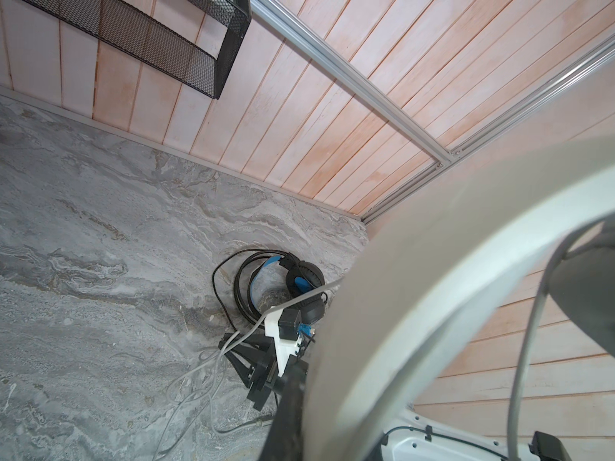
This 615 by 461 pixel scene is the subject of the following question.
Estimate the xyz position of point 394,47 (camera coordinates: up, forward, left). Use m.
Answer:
(0.377, 0.579, -0.194)

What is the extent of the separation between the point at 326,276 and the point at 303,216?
0.646 feet

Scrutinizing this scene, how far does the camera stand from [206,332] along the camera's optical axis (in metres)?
0.508

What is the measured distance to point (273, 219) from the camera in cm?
75.7

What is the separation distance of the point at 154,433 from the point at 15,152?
0.499 metres

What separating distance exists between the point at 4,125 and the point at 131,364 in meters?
0.448

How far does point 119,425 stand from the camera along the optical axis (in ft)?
1.239

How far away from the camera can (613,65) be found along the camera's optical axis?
24.42 inches

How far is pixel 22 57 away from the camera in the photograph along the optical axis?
47.8cm

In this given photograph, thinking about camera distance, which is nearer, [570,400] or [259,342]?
[259,342]

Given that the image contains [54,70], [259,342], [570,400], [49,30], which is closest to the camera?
[259,342]

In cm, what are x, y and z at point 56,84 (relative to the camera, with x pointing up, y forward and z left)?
(26.6, 52.1, 48.9)

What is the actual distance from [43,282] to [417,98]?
856 millimetres

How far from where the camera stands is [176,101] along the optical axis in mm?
590

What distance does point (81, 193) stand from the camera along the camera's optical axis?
48.7 cm

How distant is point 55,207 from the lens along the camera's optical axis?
45.3 cm

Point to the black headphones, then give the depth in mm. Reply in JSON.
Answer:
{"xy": [301, 279], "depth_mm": 643}

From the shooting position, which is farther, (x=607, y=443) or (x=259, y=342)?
(x=607, y=443)
